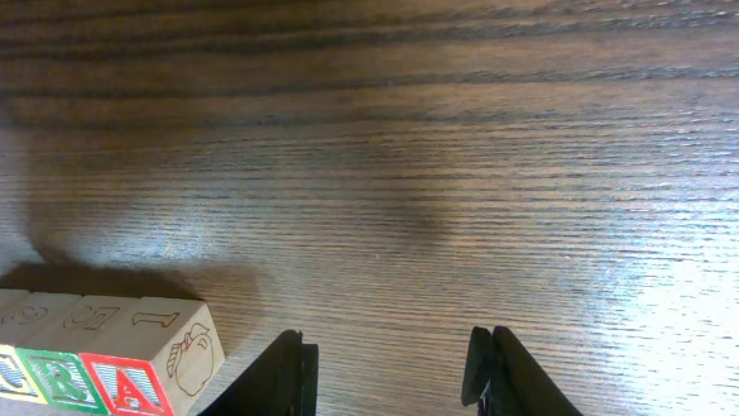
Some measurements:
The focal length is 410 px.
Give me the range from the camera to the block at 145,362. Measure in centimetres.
12.8 centimetres.
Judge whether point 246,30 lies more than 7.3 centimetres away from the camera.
Yes.
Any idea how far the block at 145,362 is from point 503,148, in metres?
0.124 metres.
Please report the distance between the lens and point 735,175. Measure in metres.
0.092 metres.
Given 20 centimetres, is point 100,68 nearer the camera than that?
Yes.
